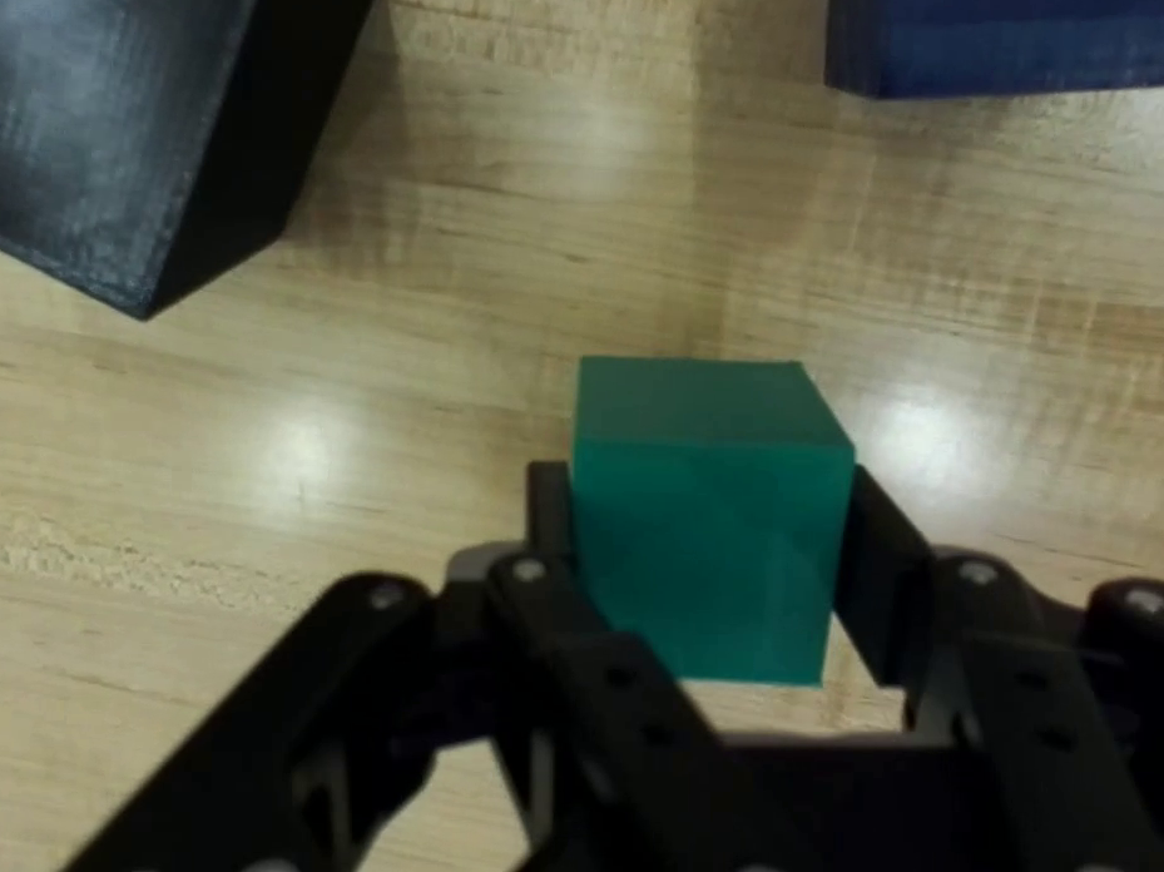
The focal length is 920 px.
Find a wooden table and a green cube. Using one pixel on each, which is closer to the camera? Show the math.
Wooden table: pixel (108, 446), depth ≈ 25.1 cm
Green cube: pixel (714, 548), depth ≈ 14.9 cm
Compare the depths: 14.9 < 25.1
Closer: green cube
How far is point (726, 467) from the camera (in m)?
0.145
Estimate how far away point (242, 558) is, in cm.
25.9
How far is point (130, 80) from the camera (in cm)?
14.3
